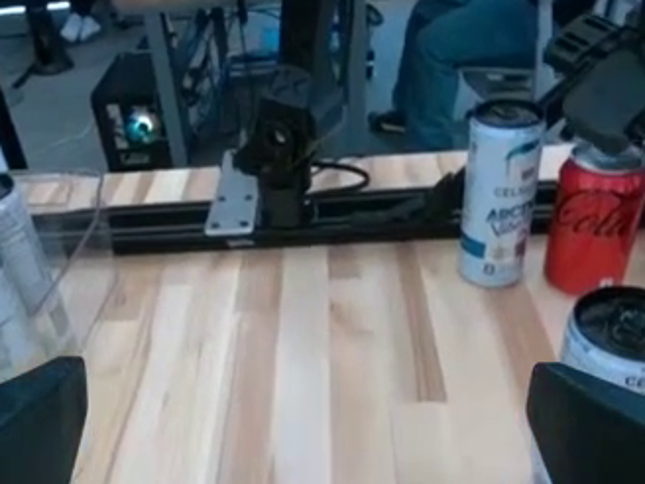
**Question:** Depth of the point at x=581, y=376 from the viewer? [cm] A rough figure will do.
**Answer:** 10 centimetres.

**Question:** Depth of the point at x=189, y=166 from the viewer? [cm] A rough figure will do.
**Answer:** 223 centimetres.

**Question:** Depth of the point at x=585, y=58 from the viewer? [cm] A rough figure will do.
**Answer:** 51 centimetres.

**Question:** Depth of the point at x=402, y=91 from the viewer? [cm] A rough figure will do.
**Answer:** 255 centimetres.

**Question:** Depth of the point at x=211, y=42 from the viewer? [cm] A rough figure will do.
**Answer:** 273 centimetres.

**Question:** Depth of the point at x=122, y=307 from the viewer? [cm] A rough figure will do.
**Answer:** 59 centimetres.

